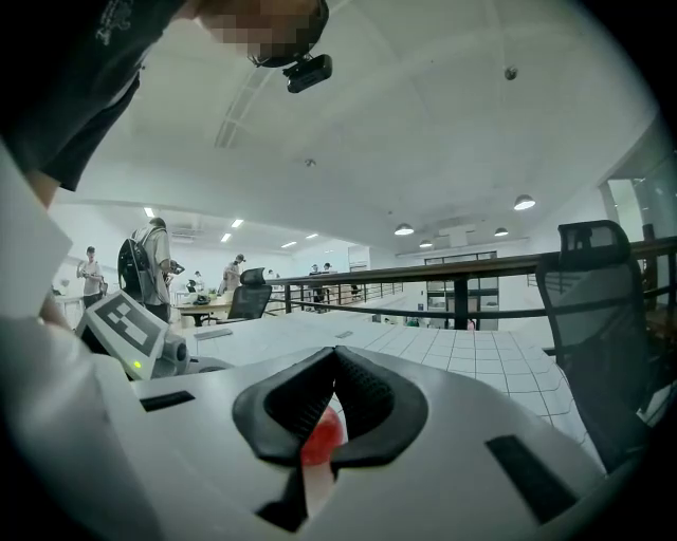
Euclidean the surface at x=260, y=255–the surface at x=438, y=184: 584.1 cm.
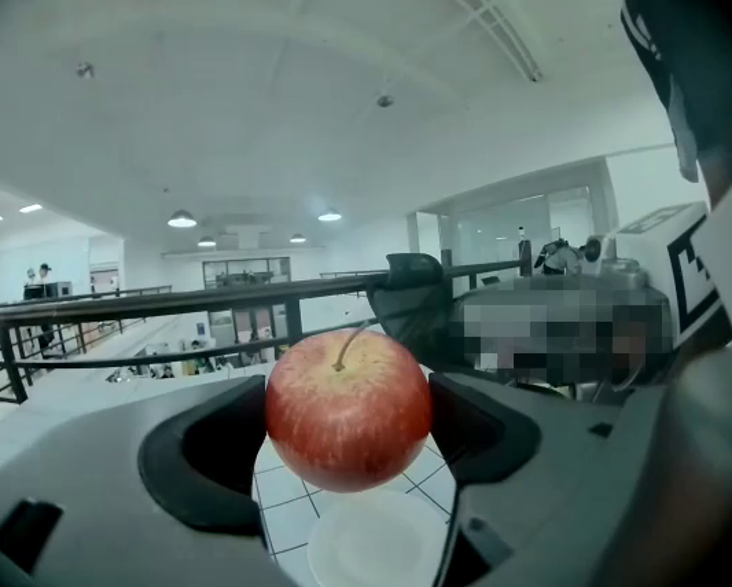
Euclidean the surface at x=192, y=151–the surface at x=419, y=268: 414.4 cm.
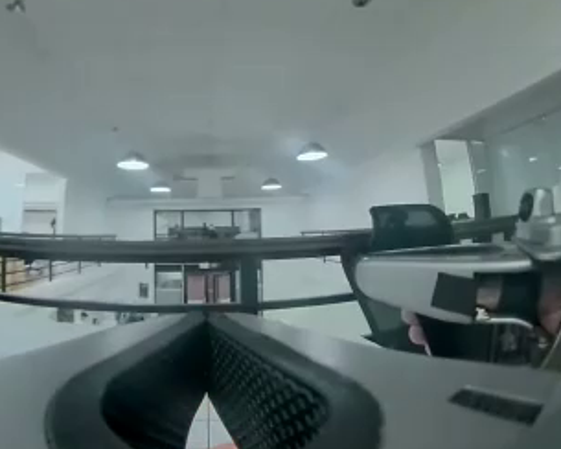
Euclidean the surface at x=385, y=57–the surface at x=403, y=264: 445.5 cm.
